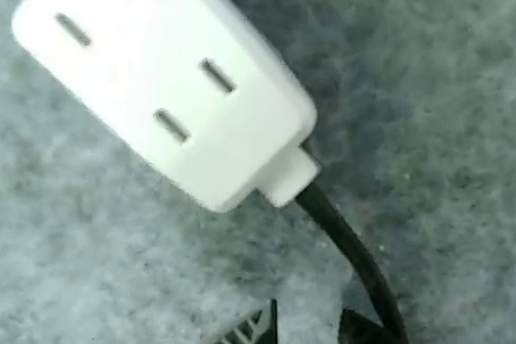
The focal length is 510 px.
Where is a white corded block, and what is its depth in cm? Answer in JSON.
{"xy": [146, 40], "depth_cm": 8.0}
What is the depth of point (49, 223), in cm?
10.9
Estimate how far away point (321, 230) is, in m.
0.109
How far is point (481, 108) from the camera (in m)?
0.100
